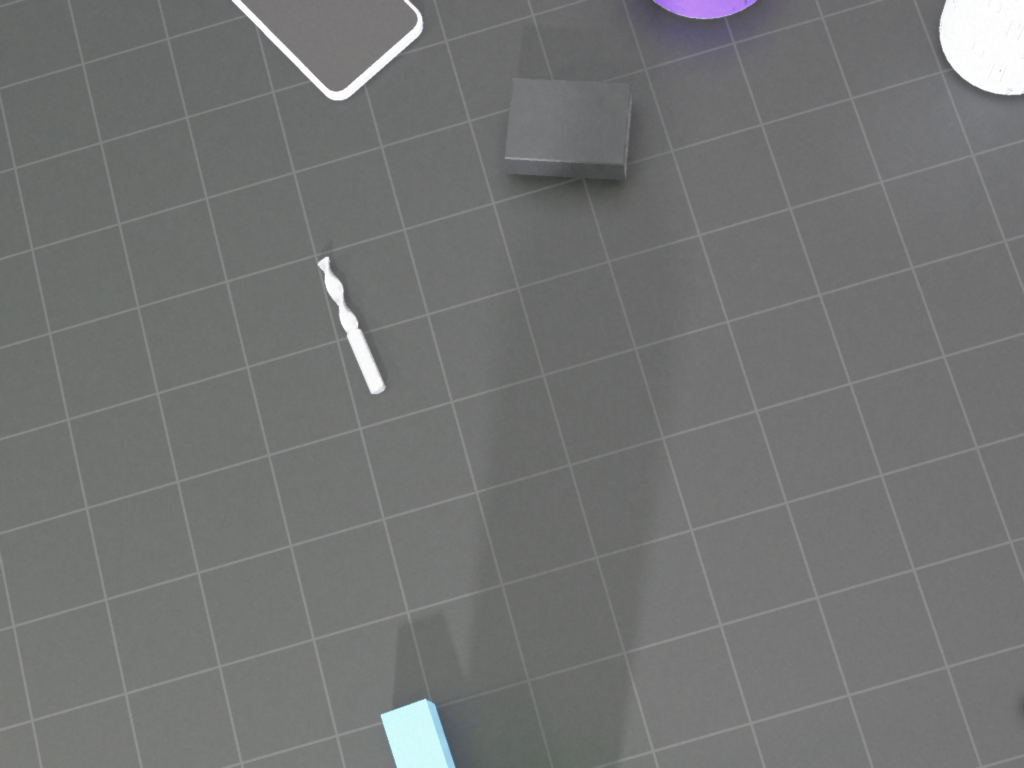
Say how far pixel [835, 723] is from the box at pixel [568, 128].
a. 34 cm b. 16 cm

a

I'd like the distance from the camera to pixel [874, 106].
a. 33 cm b. 55 cm c. 94 cm

c

Range to the box at pixel [568, 128]?
a. 93 cm b. 270 cm c. 159 cm d. 461 cm

a

Say the depth of pixel [146, 263].
a. 96 cm b. 138 cm

a

Need depth of pixel [920, 286] from the camera.
a. 54 cm b. 91 cm c. 32 cm d. 154 cm

b

Find the distance between pixel [835, 723] and the camera.
a. 59 cm b. 182 cm c. 86 cm d. 125 cm

c

